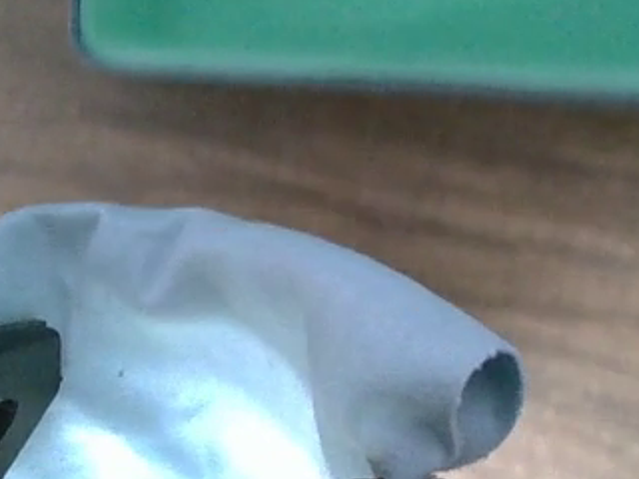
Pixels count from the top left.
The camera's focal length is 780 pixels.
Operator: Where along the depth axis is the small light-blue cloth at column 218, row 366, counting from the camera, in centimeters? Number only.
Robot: 14.4
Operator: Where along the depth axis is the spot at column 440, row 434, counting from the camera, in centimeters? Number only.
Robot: 9.2
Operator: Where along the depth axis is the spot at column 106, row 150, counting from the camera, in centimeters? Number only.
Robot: 19.1
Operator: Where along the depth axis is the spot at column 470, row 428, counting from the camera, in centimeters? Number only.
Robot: 9.6
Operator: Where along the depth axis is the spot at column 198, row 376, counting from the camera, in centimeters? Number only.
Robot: 14.7
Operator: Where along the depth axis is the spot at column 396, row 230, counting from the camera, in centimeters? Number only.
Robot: 17.1
